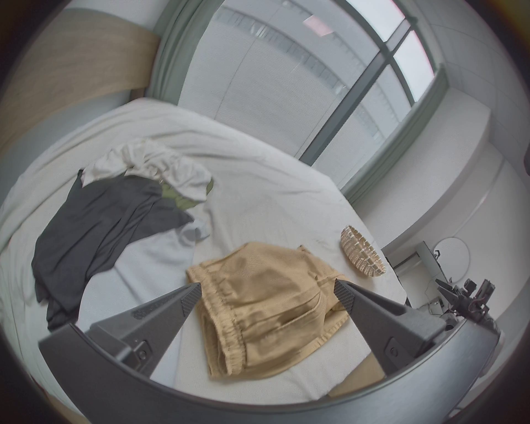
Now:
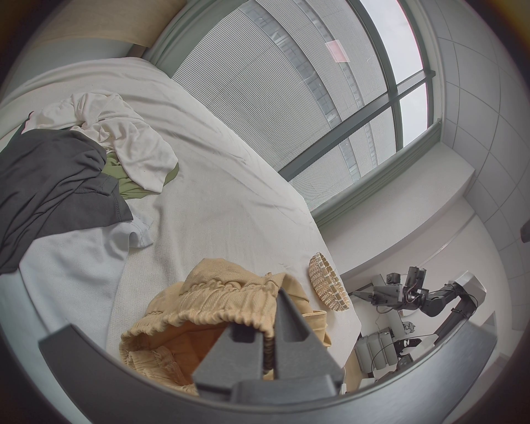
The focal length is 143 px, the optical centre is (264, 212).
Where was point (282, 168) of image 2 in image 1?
[303, 153]
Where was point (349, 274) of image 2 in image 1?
[394, 245]
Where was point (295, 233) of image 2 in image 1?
[324, 212]
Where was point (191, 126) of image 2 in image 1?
[211, 142]
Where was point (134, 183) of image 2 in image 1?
[186, 198]
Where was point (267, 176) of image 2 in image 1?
[288, 167]
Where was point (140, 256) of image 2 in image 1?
[203, 243]
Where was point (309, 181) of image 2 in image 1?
[331, 160]
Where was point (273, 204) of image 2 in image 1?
[298, 189]
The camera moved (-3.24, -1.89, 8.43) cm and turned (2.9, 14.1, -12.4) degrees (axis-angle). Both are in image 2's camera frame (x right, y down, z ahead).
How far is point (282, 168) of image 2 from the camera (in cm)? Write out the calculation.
Same point in image 1: (303, 153)
Lens distortion: small
Without the rotation = (303, 153) rotated by (-2.9, -14.1, 12.4) degrees = (277, 169)
Disparity in x = 277 - 282 = -5 px, too small to triangulate
Depth ≈ 151.4 cm
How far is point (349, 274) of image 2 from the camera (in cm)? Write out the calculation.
Same point in image 1: (394, 245)
Lens distortion: too large to triangulate
Depth ≈ 183.7 cm
